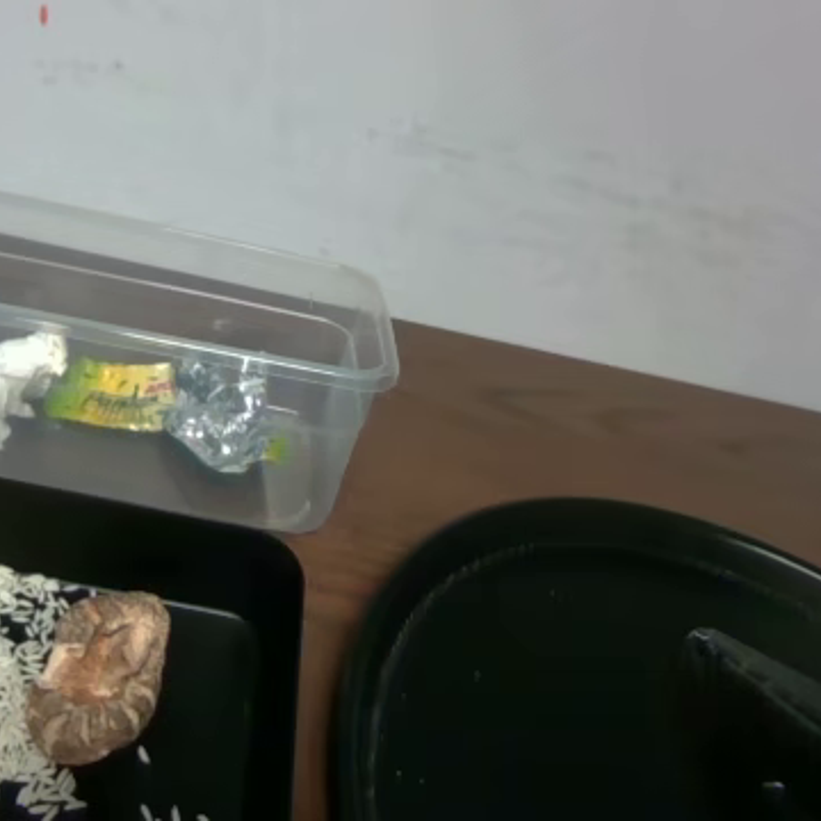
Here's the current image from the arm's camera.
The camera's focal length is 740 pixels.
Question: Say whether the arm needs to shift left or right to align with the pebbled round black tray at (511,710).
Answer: right

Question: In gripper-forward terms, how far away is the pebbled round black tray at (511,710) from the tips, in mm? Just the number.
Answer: 148

